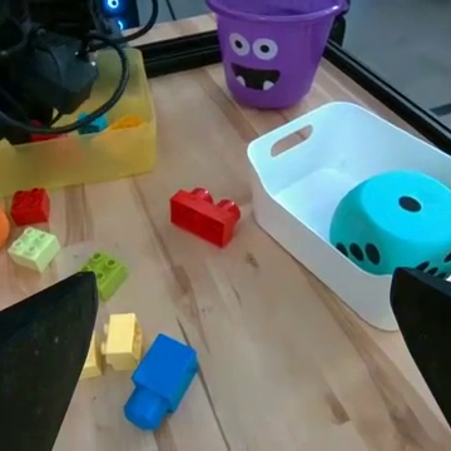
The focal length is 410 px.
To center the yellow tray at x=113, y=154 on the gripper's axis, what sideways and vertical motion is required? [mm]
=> 122 millimetres to the left, 30 millimetres down
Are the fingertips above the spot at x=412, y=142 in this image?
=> No
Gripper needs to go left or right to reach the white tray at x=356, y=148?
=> Right
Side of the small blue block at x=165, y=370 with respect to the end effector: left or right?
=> Left
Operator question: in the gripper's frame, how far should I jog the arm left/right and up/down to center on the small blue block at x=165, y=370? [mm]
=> 46 millimetres to the left, 139 millimetres down
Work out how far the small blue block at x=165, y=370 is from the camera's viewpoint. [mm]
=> 282 millimetres
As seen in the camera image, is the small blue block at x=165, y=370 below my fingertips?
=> Yes
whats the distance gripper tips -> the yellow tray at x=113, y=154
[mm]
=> 361 millimetres
